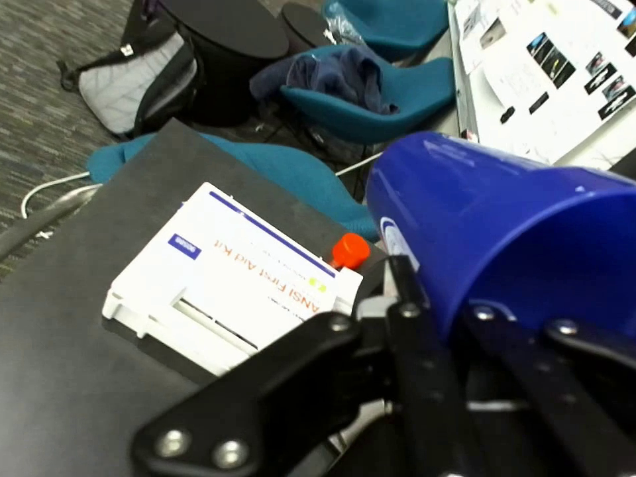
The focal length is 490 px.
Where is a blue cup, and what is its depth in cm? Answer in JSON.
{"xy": [562, 242], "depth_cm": 19.9}
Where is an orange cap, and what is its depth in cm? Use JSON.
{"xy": [350, 252], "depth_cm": 77.8}
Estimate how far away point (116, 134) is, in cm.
199.0
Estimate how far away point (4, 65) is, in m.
1.94
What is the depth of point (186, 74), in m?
1.91
